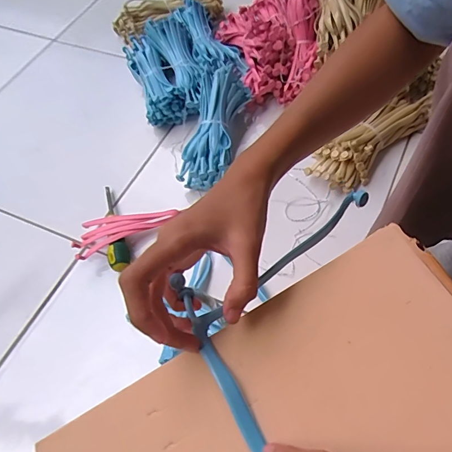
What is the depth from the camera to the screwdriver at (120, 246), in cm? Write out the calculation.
Edges: (110, 188), (112, 269)
True size parallel to the image plane ≈ 12.6 cm
Apparent size = √((112 − 110)² + (269 − 188)²) = 81 px
Focal length ≈ 380 px
Distance from the camera = focal length × true size / apparent size = 380 × 12.6 / 81 = 59.1 cm
